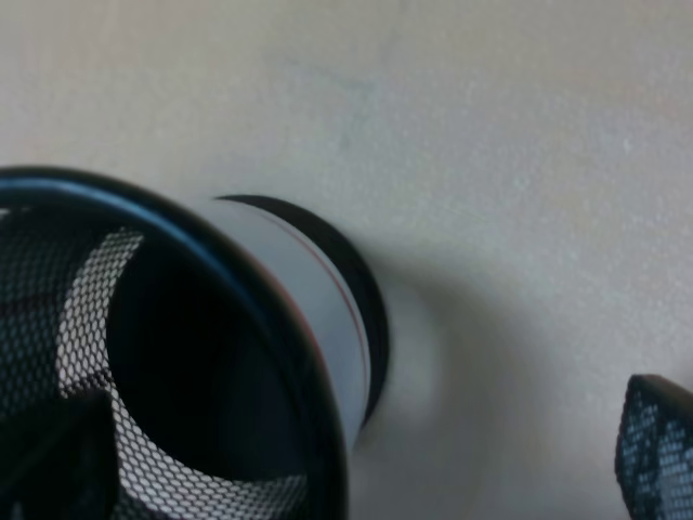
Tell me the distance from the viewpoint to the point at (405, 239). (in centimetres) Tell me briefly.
The depth of the point at (405, 239) is 17.7 cm.
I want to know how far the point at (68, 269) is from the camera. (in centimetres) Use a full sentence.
The z-distance from the camera to the point at (68, 269) is 14.7 cm.
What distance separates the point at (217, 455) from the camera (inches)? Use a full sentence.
The point at (217, 455) appears at a camera distance of 7.3 in.
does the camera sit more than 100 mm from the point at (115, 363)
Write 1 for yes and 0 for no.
1
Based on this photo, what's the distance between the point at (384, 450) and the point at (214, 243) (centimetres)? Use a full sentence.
In the real scene, the point at (384, 450) and the point at (214, 243) are separated by 11.6 cm, point to point.
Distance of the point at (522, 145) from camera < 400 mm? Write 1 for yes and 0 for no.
1
